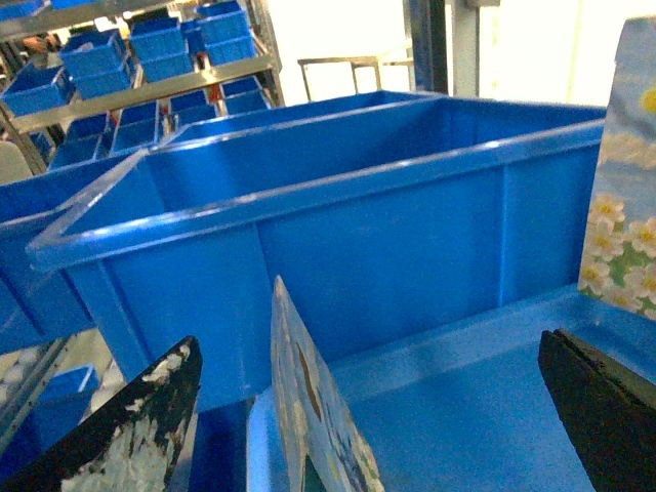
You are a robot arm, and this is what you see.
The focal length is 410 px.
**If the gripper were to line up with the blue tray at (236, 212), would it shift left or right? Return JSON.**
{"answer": "left"}

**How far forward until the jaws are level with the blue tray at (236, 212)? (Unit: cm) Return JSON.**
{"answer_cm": 17.2}

